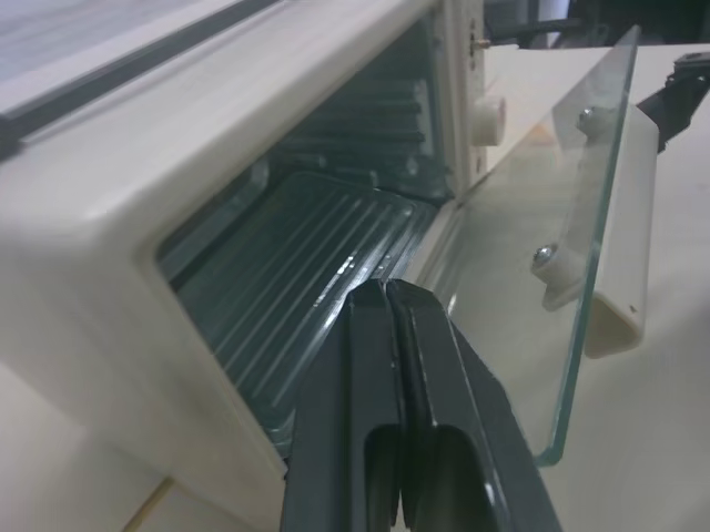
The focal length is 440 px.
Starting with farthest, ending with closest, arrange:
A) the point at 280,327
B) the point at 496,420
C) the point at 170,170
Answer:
the point at 280,327, the point at 170,170, the point at 496,420

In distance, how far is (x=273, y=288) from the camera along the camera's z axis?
0.997ft

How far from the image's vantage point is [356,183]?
37.4 cm

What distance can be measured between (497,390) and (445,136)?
0.846 feet

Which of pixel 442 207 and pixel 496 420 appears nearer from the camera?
pixel 496 420

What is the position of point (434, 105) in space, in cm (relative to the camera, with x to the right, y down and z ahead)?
(5.1, -10.4, 27.9)

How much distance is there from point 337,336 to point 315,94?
8.8 cm

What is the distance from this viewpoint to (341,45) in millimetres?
148

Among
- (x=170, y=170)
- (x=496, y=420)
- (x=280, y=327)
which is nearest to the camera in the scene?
(x=496, y=420)

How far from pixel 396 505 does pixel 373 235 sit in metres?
0.270

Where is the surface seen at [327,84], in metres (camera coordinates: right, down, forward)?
(-0.009, -0.058, 0.137)

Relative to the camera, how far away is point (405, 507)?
6.6 cm

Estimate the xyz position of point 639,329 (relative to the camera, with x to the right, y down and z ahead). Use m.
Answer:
(0.091, 0.020, 0.138)

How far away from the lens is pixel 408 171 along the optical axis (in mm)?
338

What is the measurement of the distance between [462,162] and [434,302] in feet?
0.820

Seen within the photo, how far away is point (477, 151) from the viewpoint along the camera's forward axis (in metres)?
0.331

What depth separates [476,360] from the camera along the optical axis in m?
0.068

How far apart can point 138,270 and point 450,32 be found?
21.3 centimetres

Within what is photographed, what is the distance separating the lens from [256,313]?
0.950 feet

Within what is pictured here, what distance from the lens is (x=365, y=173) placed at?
0.363 m

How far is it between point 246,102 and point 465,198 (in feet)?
0.775

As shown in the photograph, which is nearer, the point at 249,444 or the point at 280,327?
the point at 249,444

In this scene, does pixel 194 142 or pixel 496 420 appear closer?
pixel 496 420
